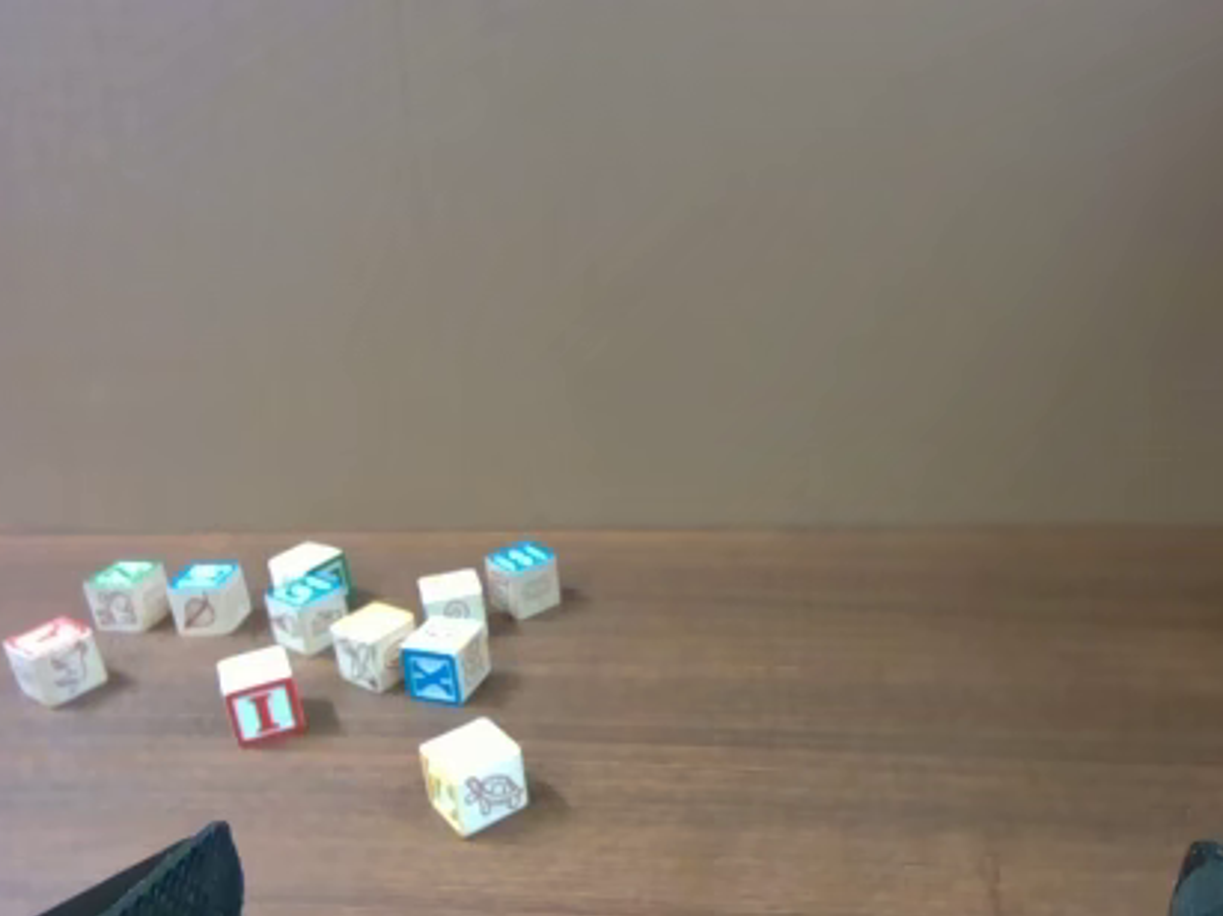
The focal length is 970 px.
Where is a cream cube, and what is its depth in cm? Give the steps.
Position in the image: (55, 658)
Endpoints: (40, 625), (73, 698)
Apparent size = √((73 − 40)² + (698 − 625)²) = 80 px
Real size ≈ 4.0 cm
Depth = focal length × real size ÷ apparent size = 970 × 4.0 ÷ 80 = 48.5 cm
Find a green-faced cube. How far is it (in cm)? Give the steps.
Position in the image: (129, 605)
Endpoints: (122, 560), (130, 631)
Apparent size = √((130 − 122)² + (631 − 560)²) = 71 px
Real size ≈ 4.0 cm
Depth = focal length × real size ÷ apparent size = 970 × 4.0 ÷ 71 = 54.6 cm
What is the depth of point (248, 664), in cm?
44.1
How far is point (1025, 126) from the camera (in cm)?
53.7
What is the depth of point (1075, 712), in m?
0.44
